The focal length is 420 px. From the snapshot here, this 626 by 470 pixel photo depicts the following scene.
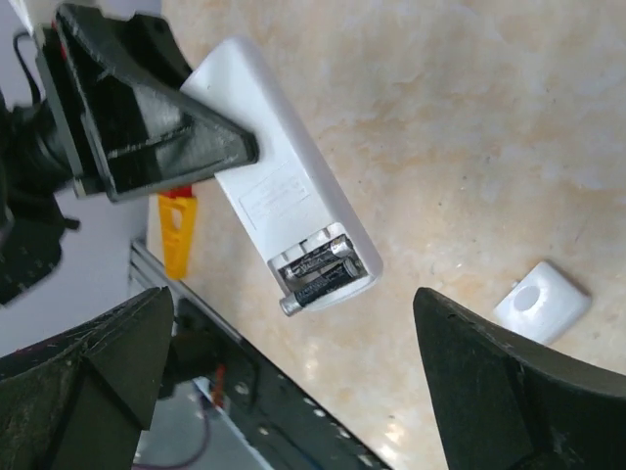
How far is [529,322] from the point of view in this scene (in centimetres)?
26.5

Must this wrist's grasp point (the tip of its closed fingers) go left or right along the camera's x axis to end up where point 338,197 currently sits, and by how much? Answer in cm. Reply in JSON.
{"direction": "right", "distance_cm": 2.0}

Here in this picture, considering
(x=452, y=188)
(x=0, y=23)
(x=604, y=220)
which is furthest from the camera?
(x=0, y=23)

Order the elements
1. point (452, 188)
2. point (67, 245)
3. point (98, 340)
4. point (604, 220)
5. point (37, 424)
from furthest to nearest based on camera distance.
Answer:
point (67, 245) > point (452, 188) > point (604, 220) > point (98, 340) > point (37, 424)

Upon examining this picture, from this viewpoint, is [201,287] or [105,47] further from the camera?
[201,287]

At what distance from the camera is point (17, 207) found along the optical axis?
0.275 meters

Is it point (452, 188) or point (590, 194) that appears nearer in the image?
point (590, 194)

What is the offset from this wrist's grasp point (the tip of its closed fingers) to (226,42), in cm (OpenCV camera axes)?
(-3.1, -10.9, 4.3)

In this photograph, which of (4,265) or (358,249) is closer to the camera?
(358,249)

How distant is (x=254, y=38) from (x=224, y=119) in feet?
0.994

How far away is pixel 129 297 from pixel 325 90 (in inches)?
23.37

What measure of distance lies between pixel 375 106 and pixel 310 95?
3.11 inches

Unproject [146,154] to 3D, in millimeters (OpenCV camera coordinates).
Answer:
(-87, -42, 218)

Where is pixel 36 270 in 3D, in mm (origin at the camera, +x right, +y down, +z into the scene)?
(-198, 26, 295)

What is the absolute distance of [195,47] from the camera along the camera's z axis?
0.546 m

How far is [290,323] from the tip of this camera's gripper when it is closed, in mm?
306

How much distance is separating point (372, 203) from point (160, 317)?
245 mm

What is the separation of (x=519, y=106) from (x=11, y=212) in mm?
331

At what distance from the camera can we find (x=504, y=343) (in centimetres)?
9.5

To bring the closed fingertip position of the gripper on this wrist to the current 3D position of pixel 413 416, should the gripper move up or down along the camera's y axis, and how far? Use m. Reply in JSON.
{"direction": "down", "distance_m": 0.124}

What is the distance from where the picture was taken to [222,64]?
19.4 cm

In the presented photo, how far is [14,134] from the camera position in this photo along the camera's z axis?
257 mm

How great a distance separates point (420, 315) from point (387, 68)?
24.9 centimetres

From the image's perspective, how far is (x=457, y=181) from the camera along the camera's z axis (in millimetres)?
297

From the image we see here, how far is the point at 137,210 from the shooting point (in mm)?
753

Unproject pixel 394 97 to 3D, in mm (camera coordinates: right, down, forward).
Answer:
(63, -106, 329)

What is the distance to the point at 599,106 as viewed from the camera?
9.20 inches
